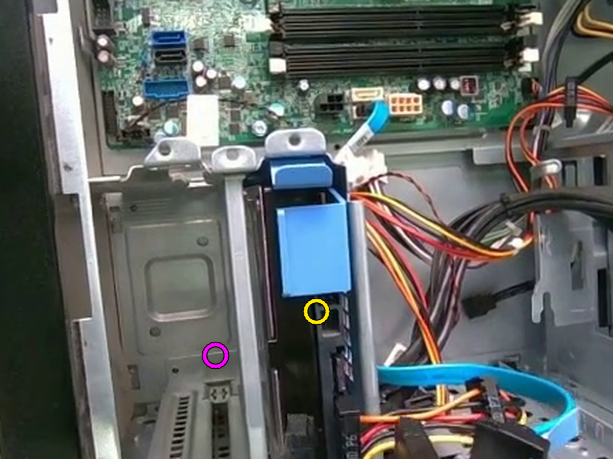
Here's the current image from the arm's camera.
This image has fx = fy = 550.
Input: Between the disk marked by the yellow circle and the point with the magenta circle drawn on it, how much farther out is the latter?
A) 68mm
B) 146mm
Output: B
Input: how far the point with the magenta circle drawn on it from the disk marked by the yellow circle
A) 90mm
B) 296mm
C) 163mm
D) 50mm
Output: C
